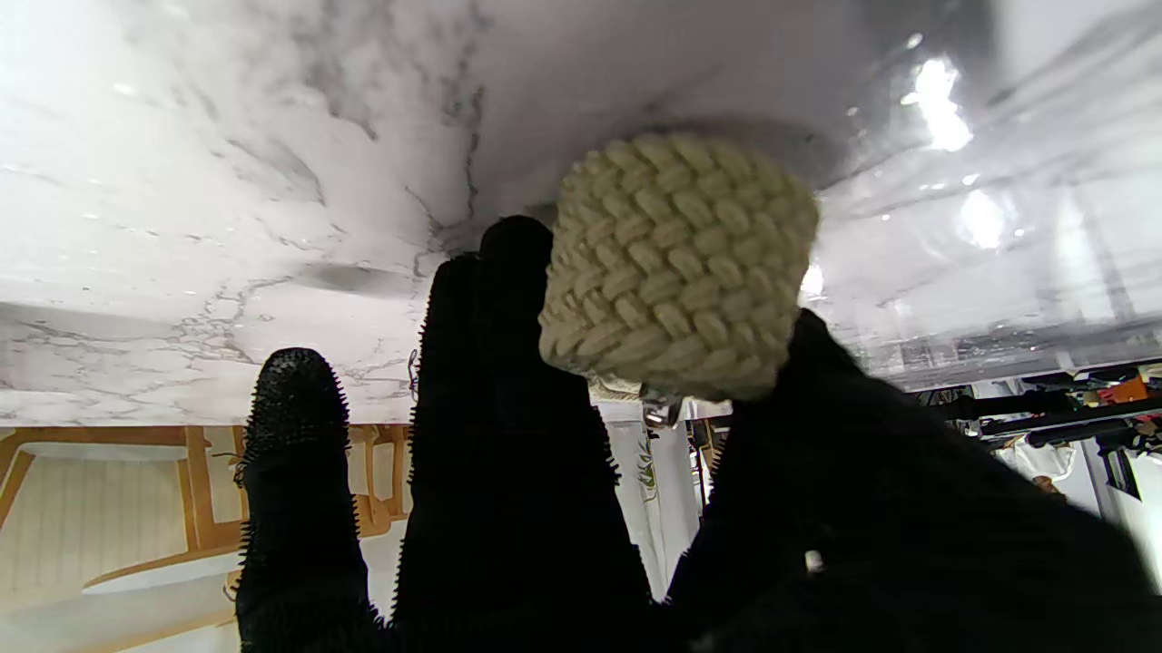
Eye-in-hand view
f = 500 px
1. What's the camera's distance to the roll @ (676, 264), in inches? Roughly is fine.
3in
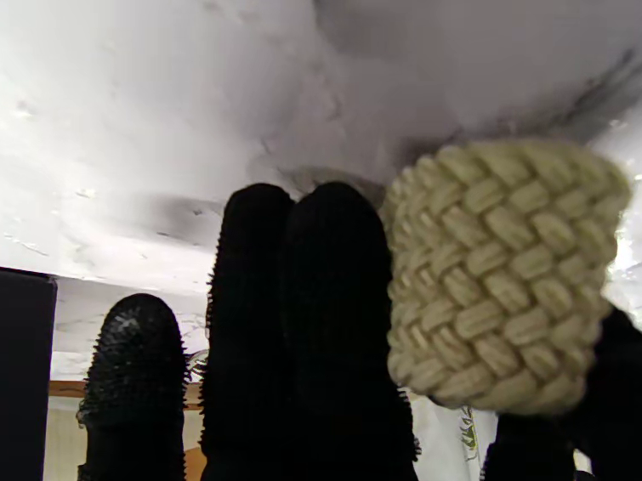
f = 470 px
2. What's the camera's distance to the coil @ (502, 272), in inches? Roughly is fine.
3in
